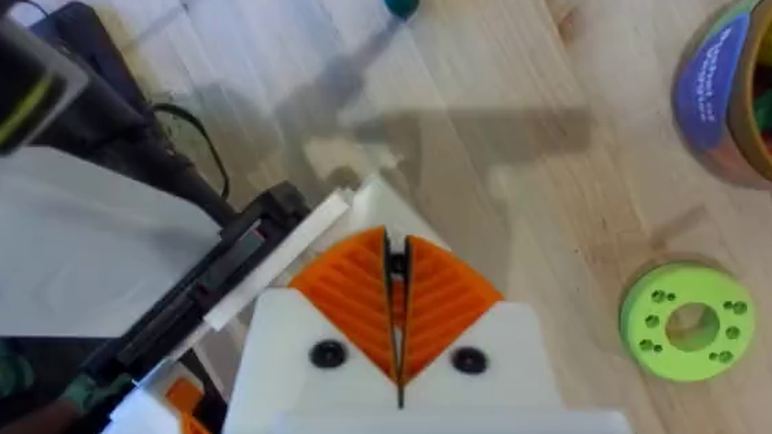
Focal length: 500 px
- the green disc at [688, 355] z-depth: 365 mm
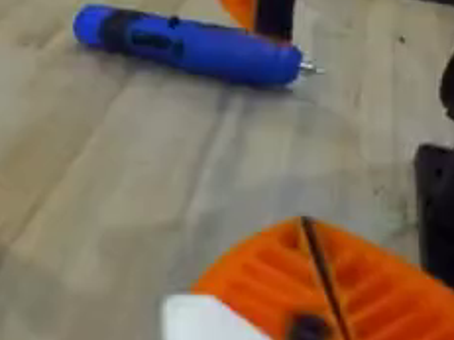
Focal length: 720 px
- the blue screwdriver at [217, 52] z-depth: 614 mm
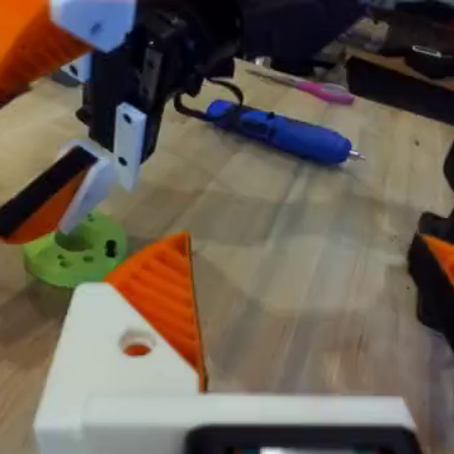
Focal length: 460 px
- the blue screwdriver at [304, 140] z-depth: 612 mm
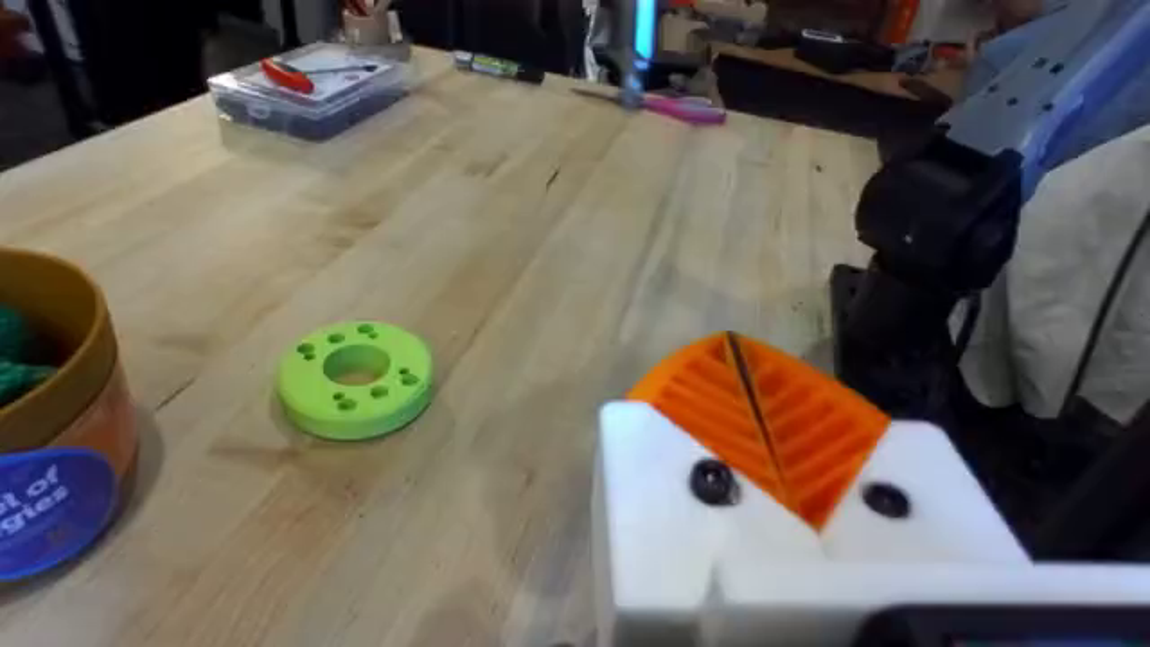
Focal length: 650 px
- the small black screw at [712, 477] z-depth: 116 mm
